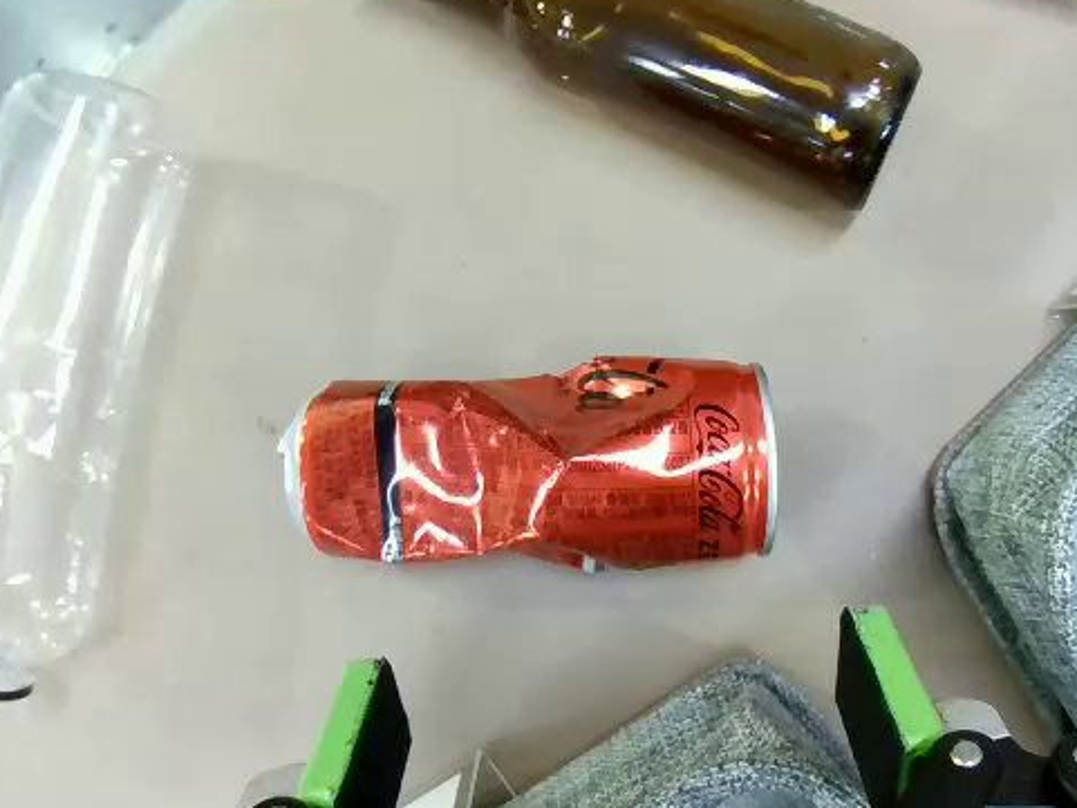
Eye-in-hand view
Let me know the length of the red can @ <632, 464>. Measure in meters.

0.127 m

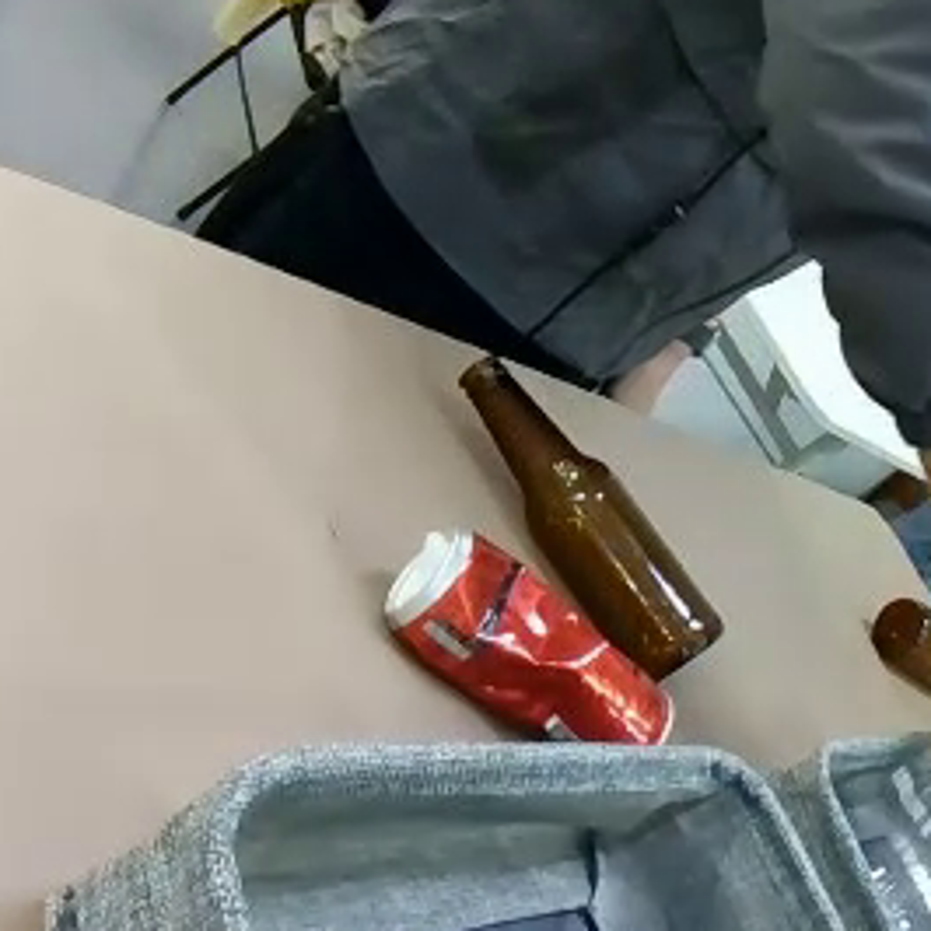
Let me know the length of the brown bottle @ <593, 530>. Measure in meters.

0.194 m

